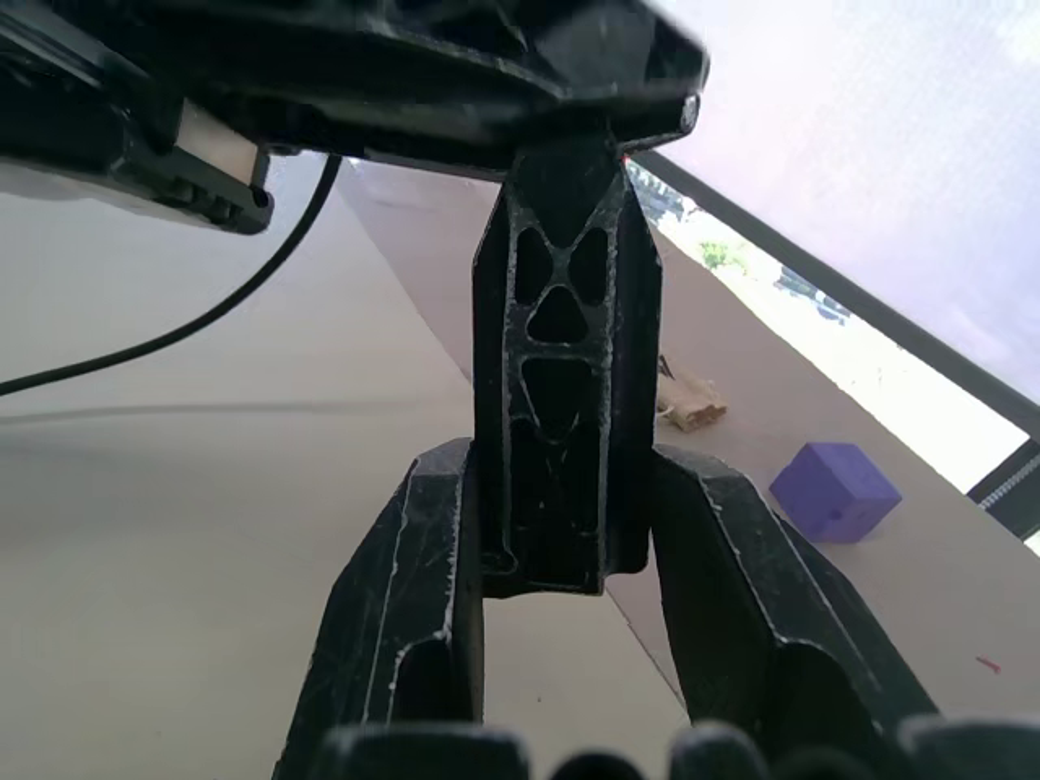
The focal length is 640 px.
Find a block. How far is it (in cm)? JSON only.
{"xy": [832, 491], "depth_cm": 40.4}
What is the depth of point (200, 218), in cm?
10.5
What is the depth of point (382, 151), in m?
0.10
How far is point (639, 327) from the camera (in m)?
0.09
